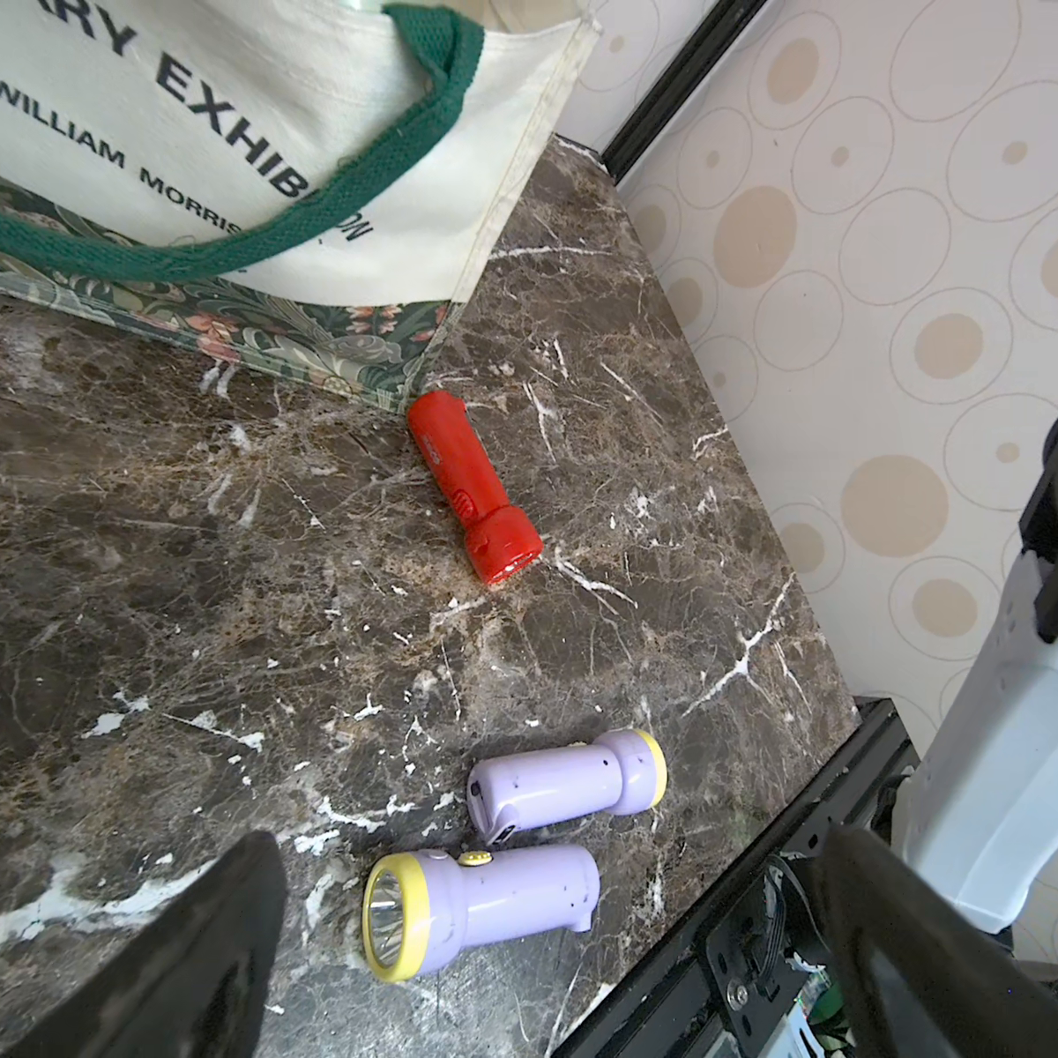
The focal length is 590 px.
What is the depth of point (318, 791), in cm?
28.5
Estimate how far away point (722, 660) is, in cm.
51.3
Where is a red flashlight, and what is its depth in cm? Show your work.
Location: (502, 541)
Opposite edges: (419, 398), (517, 569)
Span in pixels = √((517 − 419)² + (569 − 398)²) = 197 px
True span ≈ 12.2 cm
Distance = focal length × true span / span in pixels = 590 × 12.2 / 197 = 36.5 cm
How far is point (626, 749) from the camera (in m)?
0.358
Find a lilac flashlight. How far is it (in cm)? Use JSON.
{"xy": [537, 787], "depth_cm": 31.6}
